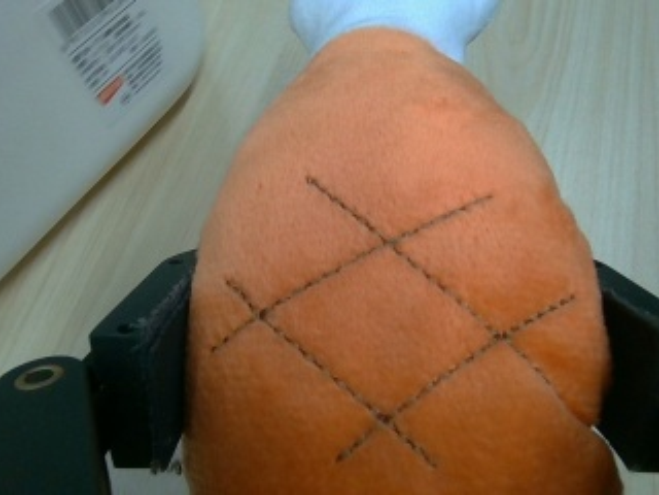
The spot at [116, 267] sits 6 inches from the camera.
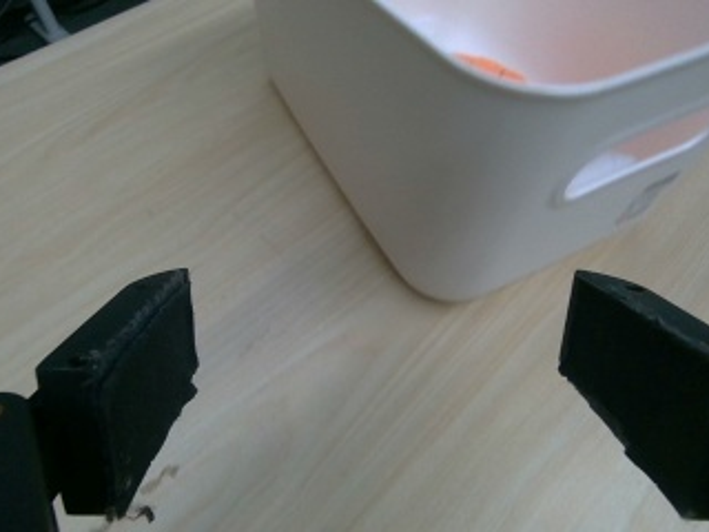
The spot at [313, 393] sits 9 inches from the camera.
